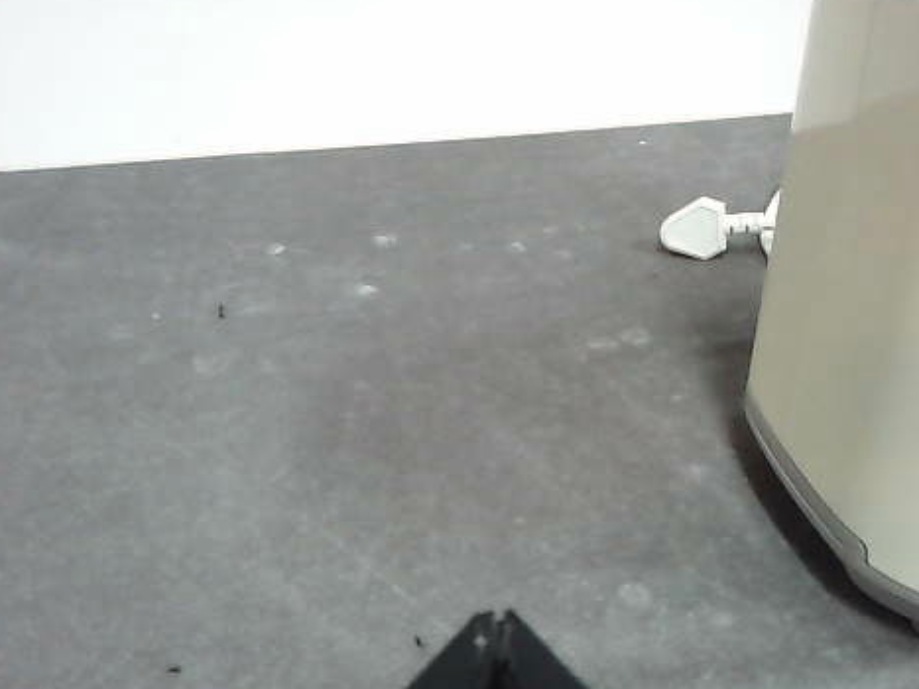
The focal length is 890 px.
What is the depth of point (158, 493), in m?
0.340
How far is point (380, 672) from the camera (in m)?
0.267
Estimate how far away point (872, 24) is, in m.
0.227
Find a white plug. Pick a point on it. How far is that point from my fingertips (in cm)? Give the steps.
Where the fingertips would meet: at (494, 640), depth ≈ 13.3 cm
White plug: at (701, 227), depth ≈ 51.1 cm
Forward = object depth - fingertip depth = 51.1 - 13.3 = 37.8 cm
Right of the fingertips ≈ 11.8 cm
Down from the fingertips ≈ -16.0 cm
Distance = √(forward² + right² + down²) = √(37.8² + 11.8² + (-16.0)²) = 42.7 cm
